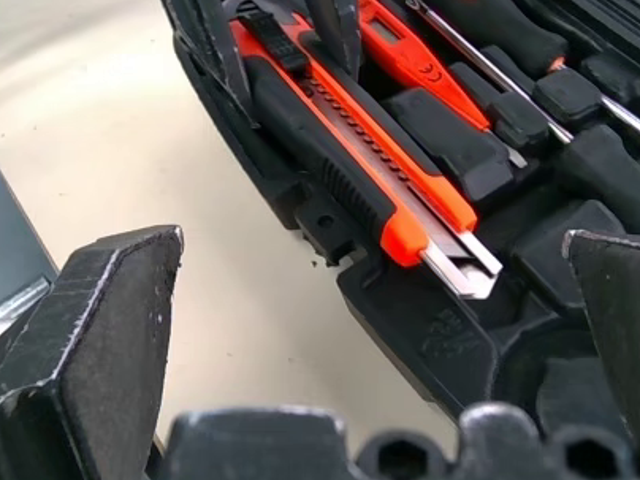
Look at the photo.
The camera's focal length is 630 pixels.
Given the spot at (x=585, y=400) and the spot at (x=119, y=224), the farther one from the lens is the spot at (x=119, y=224).
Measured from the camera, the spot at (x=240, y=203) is twenty-three centimetres away.
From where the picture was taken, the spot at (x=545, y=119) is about twenty-one centimetres away.
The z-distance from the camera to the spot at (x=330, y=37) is twenty-two centimetres.
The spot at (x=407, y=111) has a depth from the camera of twenty-two centimetres.
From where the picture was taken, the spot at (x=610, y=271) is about nine centimetres away.
